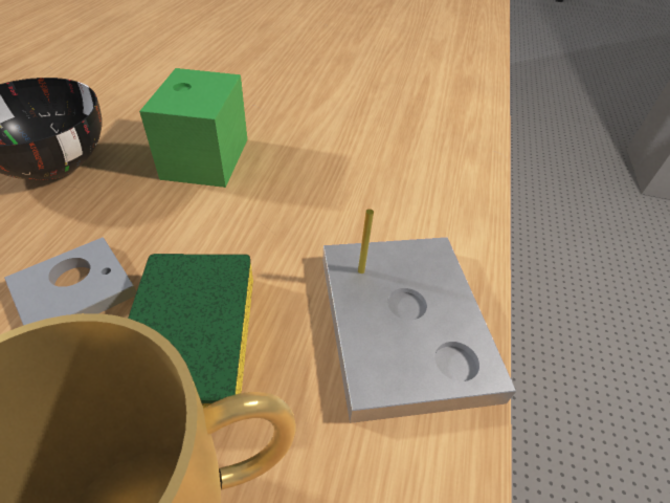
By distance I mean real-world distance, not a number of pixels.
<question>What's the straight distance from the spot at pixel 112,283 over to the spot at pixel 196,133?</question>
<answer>14 centimetres</answer>
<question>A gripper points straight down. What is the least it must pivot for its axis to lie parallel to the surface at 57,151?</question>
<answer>10 degrees</answer>
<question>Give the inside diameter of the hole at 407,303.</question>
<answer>3 centimetres</answer>
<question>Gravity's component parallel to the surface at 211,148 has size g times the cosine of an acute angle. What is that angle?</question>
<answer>0 degrees</answer>
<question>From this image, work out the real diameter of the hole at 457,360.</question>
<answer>3 centimetres</answer>
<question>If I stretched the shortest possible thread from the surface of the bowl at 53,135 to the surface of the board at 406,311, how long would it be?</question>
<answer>23 centimetres</answer>
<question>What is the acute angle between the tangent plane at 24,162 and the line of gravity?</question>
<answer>14 degrees</answer>
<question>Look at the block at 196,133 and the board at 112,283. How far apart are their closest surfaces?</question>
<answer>9 centimetres</answer>
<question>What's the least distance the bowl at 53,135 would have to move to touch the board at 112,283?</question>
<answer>8 centimetres</answer>
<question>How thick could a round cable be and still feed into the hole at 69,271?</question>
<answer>3 centimetres</answer>
